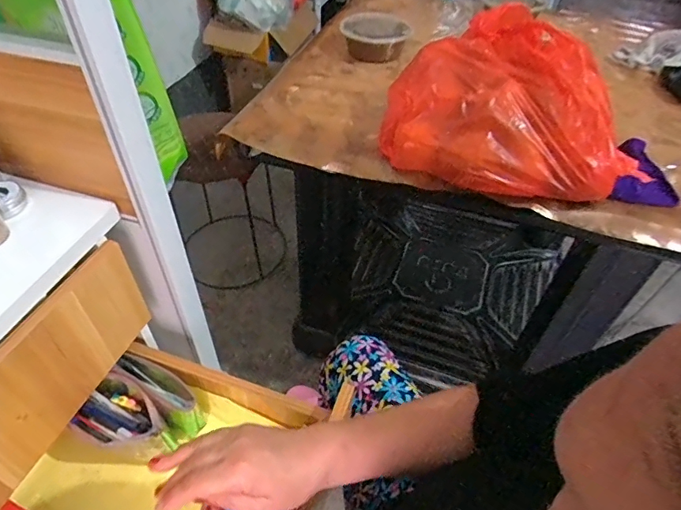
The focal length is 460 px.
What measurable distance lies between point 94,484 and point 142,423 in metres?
0.092

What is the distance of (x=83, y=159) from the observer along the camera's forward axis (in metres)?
0.524

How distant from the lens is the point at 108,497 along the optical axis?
59.2cm

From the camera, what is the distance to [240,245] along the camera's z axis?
1.611 meters

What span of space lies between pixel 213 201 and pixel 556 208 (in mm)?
1230

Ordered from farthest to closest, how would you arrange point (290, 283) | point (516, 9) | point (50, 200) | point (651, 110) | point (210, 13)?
1. point (210, 13)
2. point (290, 283)
3. point (651, 110)
4. point (516, 9)
5. point (50, 200)

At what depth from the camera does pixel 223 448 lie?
1.265 feet

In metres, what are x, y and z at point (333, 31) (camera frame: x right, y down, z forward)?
(-0.014, -0.461, 0.957)

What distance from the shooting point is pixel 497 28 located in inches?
27.57

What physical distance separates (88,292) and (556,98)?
0.631 m

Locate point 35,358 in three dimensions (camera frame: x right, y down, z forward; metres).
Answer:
(-0.322, 0.109, 0.477)

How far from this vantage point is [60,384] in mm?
523

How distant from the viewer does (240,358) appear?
1.314 m

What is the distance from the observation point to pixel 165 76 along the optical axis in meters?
1.734

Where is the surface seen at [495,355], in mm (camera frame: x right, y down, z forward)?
(409, 266, 1216)

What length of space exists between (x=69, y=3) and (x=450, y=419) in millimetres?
506

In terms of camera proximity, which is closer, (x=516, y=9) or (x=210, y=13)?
(x=516, y=9)

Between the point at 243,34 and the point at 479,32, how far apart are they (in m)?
1.294

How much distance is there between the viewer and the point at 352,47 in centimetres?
95.5

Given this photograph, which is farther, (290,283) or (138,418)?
(290,283)

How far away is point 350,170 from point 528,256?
39.93 inches

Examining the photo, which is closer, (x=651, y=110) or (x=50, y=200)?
(x=50, y=200)

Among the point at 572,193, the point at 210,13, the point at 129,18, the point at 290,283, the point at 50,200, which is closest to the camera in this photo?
the point at 129,18
